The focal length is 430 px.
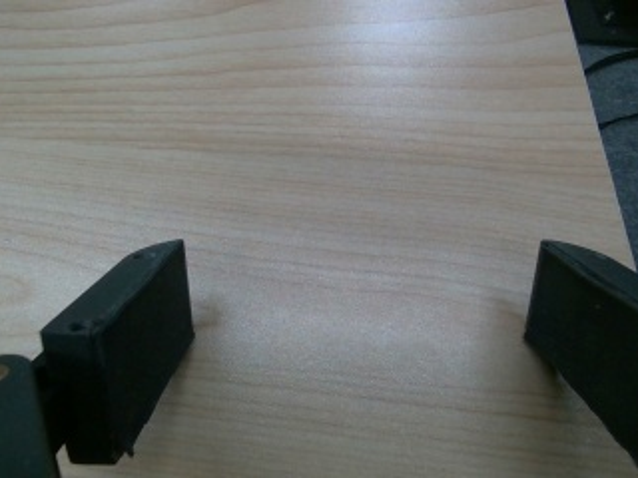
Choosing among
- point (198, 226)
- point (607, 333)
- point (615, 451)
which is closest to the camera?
point (607, 333)

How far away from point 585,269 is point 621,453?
4.6 cm

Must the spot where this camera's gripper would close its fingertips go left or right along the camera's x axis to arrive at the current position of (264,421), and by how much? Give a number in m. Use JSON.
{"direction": "left", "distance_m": 0.022}

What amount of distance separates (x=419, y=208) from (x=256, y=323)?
0.053 meters

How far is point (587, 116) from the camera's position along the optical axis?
0.133 meters

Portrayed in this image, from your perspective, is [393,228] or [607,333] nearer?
[607,333]

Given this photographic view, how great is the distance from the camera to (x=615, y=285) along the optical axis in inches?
2.66

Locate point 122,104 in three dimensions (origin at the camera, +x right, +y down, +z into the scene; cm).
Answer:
(-6.2, -4.3, 13.8)

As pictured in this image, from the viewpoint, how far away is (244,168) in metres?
0.125

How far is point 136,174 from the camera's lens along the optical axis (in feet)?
0.410

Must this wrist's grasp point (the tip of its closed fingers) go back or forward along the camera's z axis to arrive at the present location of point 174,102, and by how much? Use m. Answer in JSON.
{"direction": "forward", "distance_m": 0.026}

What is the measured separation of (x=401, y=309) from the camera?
0.344 feet

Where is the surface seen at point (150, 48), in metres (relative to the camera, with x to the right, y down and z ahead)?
(-0.058, -0.066, 0.150)

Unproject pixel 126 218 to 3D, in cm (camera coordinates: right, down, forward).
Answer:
(-5.2, -0.6, 11.8)

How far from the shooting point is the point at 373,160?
4.96 inches

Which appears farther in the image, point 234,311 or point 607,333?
point 234,311

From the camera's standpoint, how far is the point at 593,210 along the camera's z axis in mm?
117

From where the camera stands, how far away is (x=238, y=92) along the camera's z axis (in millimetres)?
140

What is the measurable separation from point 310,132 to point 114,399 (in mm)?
92

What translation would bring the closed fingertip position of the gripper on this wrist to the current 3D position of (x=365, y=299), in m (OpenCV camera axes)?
(0.001, 0.008, -0.006)

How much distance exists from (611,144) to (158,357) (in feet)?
3.880

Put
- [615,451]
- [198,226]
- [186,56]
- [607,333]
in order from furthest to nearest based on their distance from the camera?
[186,56], [198,226], [615,451], [607,333]

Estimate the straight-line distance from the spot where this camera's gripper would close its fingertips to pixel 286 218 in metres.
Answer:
0.023

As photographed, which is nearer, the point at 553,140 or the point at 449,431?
the point at 449,431

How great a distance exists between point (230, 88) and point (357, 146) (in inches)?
1.86

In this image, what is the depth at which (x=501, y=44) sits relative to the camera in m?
0.149
